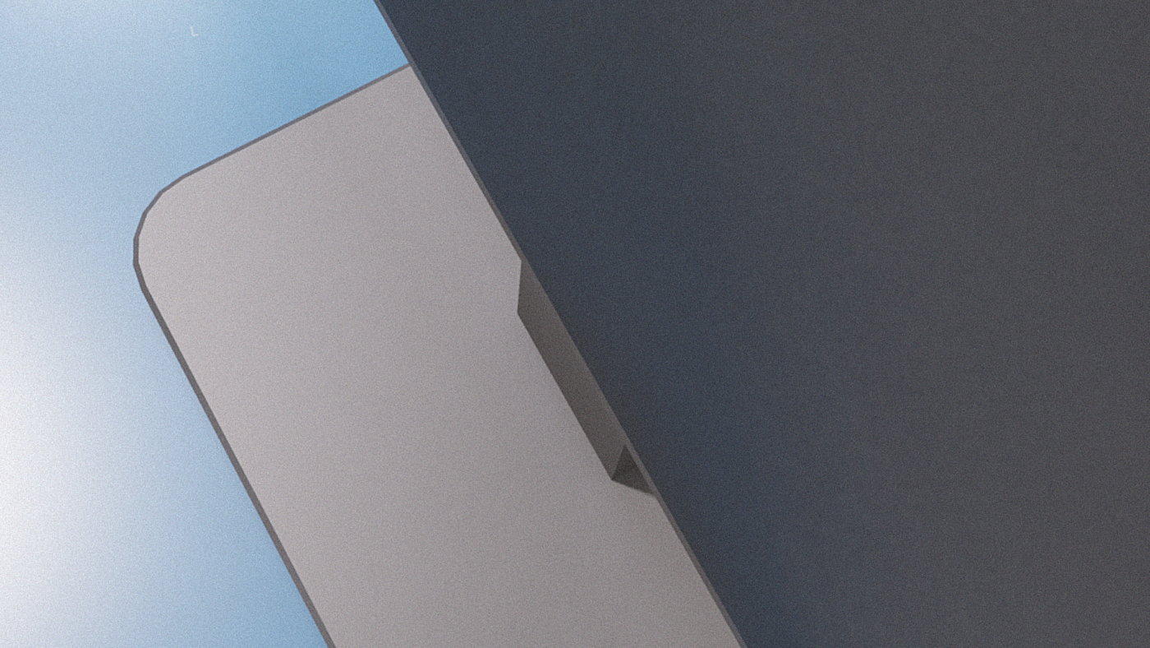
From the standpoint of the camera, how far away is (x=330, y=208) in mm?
598

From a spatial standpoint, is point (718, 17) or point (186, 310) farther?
point (186, 310)

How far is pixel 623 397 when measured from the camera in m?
0.440

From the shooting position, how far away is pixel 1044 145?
0.185 metres

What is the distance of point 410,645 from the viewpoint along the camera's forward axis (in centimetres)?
56.8

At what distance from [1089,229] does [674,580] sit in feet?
1.312

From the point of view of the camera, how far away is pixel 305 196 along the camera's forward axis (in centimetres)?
59.9

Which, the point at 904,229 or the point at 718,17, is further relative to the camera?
the point at 718,17

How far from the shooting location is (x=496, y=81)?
1.315 feet

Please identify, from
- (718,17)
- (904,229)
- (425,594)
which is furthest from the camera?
(425,594)

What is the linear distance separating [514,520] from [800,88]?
352 mm

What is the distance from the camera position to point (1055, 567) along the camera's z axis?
0.777ft

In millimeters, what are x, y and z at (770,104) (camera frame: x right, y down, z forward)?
(24, -27, 251)

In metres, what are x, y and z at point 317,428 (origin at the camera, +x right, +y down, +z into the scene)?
(-0.072, 0.029, 0.582)

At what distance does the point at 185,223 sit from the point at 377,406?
7.7 centimetres

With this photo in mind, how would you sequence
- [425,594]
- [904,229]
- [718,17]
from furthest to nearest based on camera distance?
[425,594] > [718,17] > [904,229]

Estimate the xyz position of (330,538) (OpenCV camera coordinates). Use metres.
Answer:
(-0.067, 0.059, 0.574)

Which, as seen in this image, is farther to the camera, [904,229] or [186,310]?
[186,310]

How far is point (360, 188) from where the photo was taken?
60.0 cm

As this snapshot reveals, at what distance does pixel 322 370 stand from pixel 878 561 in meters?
0.301

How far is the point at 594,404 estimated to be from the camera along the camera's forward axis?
0.545m

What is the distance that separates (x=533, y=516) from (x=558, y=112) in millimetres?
233

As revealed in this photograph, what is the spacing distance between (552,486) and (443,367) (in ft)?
0.149
